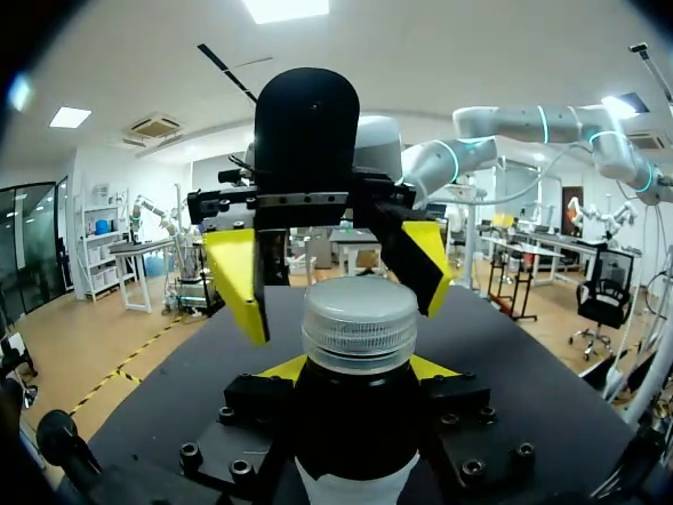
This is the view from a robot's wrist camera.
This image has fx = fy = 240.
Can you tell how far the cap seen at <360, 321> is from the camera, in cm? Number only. 7.5
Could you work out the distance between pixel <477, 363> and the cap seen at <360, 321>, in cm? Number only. 36.4
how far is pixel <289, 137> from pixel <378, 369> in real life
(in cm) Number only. 14.7
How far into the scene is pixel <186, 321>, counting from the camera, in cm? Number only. 209.5
